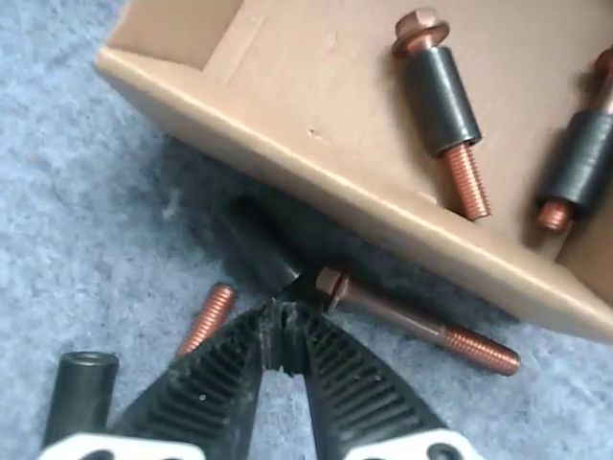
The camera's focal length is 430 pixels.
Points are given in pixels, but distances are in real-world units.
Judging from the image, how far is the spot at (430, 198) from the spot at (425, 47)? 5.1 centimeters.
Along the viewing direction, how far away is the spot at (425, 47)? 14.5 centimeters.
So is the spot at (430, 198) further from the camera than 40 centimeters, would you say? No.
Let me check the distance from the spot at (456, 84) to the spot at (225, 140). 8.1 centimeters.
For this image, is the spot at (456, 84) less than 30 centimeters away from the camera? Yes.
